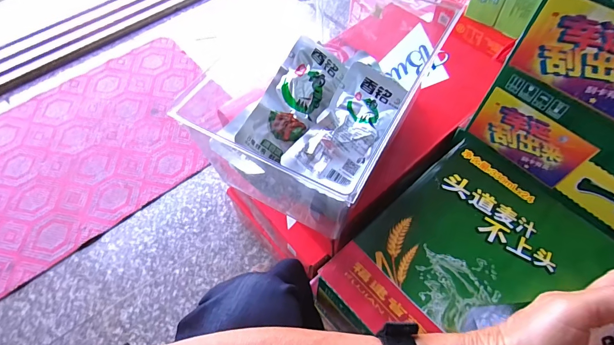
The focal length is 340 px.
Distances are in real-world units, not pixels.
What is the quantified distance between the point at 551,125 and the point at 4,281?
39.39 inches

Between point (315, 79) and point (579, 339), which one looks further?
point (315, 79)

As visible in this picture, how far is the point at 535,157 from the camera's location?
0.407 m

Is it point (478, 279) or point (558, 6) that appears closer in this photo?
point (558, 6)

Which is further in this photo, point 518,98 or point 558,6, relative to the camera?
point 518,98

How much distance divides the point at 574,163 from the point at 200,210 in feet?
2.287

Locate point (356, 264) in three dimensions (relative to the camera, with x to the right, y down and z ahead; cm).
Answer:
(5.4, 10.1, 37.7)

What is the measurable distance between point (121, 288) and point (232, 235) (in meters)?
0.249

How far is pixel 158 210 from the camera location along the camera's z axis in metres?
0.803

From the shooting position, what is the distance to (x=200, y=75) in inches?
40.61

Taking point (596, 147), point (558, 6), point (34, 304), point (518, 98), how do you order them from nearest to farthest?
point (558, 6) → point (596, 147) → point (518, 98) → point (34, 304)

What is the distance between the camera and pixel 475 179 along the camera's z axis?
42.9 cm

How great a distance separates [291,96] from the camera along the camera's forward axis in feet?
1.280

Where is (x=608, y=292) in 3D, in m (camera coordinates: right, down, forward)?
(0.183, 0.073, 0.211)

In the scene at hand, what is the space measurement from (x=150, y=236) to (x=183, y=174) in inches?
6.59

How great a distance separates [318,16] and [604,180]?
0.997 m

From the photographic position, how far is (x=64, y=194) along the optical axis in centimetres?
82.3

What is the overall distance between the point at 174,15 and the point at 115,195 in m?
0.706

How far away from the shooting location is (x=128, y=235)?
774mm

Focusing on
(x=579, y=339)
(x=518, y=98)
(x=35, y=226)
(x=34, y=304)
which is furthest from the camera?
(x=35, y=226)

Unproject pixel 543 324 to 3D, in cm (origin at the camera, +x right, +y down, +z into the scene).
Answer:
(14.0, 9.0, 20.5)

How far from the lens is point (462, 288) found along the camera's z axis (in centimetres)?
36.4

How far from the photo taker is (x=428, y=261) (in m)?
0.379
